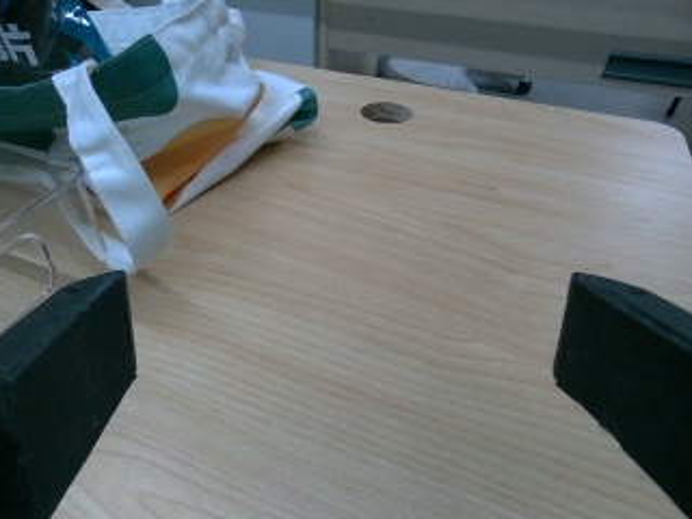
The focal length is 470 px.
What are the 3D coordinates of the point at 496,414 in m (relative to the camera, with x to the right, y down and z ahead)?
(0.065, 0.067, 0.212)

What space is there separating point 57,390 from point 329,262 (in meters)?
0.218

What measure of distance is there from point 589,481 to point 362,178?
0.235 m

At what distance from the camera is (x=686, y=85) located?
4.014 ft

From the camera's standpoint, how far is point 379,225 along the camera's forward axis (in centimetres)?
31.1

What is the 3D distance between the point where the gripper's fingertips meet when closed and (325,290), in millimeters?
151

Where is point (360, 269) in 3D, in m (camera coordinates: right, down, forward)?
(0.007, 0.006, 0.278)

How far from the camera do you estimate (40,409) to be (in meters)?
0.061

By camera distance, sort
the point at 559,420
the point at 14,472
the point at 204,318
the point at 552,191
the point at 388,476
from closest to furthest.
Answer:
the point at 14,472 < the point at 388,476 < the point at 559,420 < the point at 204,318 < the point at 552,191

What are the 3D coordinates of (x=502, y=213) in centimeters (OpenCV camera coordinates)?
(10.5, -3.2, 32.9)

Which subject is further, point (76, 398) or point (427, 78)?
point (427, 78)

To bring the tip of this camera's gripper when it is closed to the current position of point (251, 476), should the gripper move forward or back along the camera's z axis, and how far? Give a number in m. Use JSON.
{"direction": "forward", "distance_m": 0.069}

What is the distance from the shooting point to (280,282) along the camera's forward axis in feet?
0.870

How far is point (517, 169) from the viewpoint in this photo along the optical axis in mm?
375

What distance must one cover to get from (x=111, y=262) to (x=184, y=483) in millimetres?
119

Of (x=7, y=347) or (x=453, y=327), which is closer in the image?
(x=7, y=347)

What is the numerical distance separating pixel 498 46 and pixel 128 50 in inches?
50.77

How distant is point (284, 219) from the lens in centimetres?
31.1

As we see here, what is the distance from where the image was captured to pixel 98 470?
0.176m

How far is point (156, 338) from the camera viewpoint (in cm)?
22.8

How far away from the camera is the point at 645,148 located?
0.413 metres

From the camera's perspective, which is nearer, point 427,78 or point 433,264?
point 433,264

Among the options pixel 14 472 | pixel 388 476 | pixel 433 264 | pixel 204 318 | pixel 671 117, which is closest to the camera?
pixel 14 472

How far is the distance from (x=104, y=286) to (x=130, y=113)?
0.675 ft

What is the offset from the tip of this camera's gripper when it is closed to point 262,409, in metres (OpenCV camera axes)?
(-0.035, 0.060, 0.091)

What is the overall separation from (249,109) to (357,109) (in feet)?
0.517

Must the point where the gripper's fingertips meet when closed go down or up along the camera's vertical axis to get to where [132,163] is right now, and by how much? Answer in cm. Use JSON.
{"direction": "up", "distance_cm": 5.0}
